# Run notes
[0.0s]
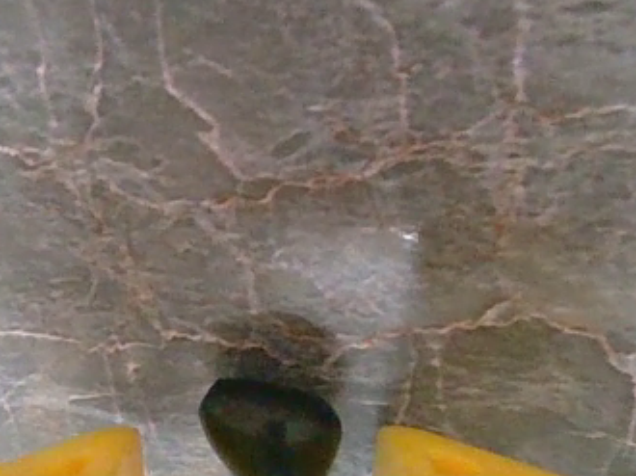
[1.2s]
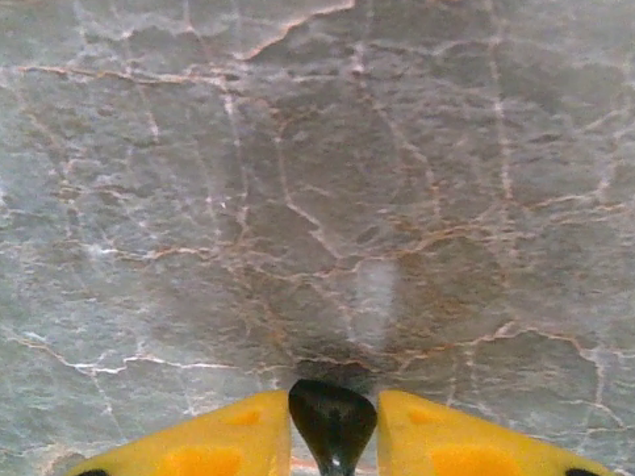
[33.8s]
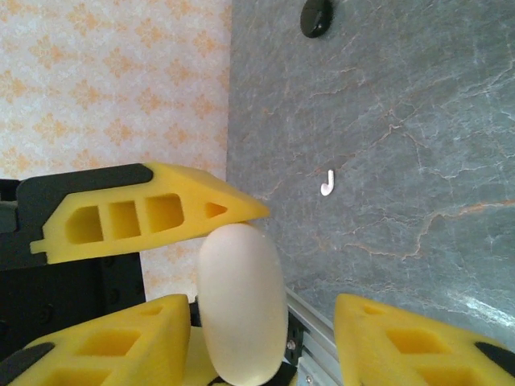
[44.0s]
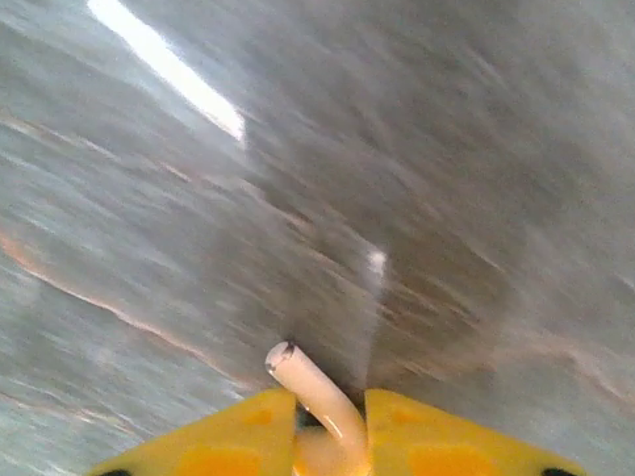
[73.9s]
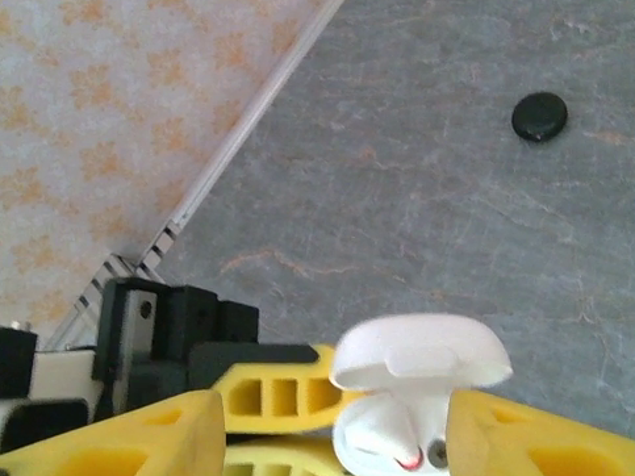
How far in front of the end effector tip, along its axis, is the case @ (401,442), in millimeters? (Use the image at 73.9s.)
20 mm
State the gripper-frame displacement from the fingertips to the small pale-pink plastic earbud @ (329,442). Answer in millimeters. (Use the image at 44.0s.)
left by 1 mm, down by 1 mm, back by 5 mm
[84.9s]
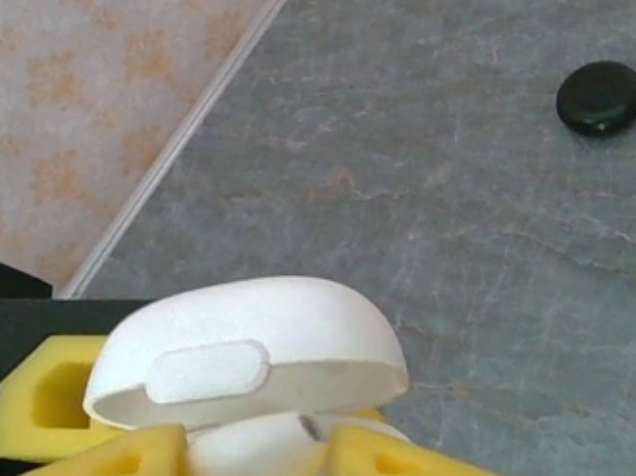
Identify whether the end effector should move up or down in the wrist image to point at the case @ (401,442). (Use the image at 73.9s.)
down
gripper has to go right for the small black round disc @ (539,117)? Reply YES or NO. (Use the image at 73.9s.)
YES
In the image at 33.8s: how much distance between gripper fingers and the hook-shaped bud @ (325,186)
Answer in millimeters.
311 mm
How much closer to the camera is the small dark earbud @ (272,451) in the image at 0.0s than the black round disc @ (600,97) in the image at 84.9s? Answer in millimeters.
359 mm
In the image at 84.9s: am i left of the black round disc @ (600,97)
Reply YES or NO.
YES
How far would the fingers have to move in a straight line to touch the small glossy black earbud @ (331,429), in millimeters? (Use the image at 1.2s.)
6 mm
